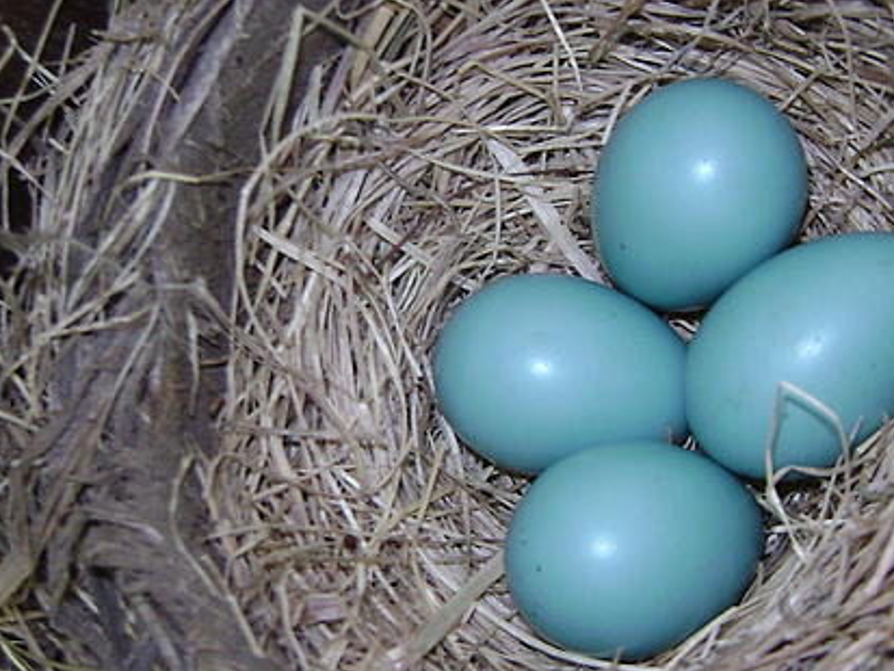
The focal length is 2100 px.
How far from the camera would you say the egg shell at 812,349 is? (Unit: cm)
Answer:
Its depth is about 19.5cm.
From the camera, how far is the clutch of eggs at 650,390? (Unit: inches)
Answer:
It's about 8.2in away.
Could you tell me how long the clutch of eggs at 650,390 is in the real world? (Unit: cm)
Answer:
About 5.3cm.
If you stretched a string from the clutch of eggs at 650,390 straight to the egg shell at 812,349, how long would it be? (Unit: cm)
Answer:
Straight line: 2.1cm.
